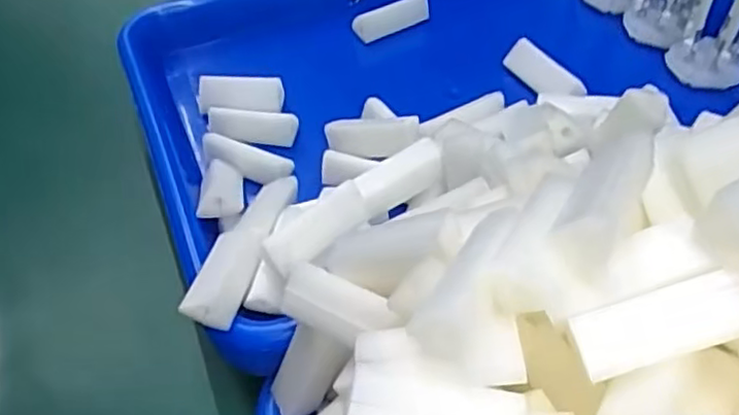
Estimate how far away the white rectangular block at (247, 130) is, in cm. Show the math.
Endpoints: (207, 124), (297, 131)
Real span ≈ 4.8 cm
Span in the image = sqrt((297 - 207)^2 + (131 - 124)^2) = 90 px
Focal length ≈ 690 px
Depth = focal length * real span / span in the image = 690 * 4.8 / 90 = 36.8 cm
